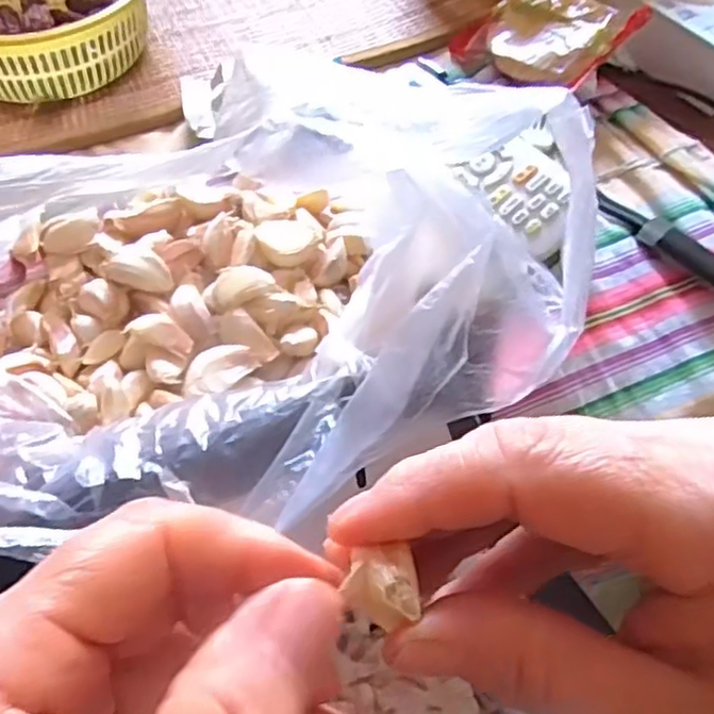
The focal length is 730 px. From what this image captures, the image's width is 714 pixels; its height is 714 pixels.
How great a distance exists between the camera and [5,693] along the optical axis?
0.393ft

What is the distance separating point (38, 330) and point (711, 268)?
337 mm

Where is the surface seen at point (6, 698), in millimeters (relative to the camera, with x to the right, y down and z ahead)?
(-58, 57, 120)

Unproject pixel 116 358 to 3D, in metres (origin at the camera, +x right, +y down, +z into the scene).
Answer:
(-0.112, 0.000, 0.334)

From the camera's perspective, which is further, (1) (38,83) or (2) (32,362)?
(1) (38,83)

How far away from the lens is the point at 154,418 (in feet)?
0.791

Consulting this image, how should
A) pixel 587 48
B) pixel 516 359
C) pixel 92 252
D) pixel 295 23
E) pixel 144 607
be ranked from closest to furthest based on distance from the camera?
pixel 144 607 < pixel 516 359 < pixel 92 252 < pixel 587 48 < pixel 295 23

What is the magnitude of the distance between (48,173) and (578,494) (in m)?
0.223

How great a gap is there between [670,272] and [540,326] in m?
0.211

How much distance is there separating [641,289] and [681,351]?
3.7 centimetres

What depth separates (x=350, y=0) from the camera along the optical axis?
0.526 meters

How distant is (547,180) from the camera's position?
1.259 ft

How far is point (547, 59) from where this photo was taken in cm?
44.5

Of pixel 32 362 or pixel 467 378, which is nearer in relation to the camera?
pixel 467 378

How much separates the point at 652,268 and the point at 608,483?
29.2 centimetres

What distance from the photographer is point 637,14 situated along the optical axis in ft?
1.472

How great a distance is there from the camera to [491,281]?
0.716 ft

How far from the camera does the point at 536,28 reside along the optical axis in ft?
1.516

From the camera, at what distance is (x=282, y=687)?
124 mm

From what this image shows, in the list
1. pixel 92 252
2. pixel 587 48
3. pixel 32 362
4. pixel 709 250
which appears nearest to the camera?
pixel 32 362

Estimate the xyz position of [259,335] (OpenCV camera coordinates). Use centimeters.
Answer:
(-4.6, -1.0, 33.7)

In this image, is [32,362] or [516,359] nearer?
[516,359]

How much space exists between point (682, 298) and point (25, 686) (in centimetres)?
36.1
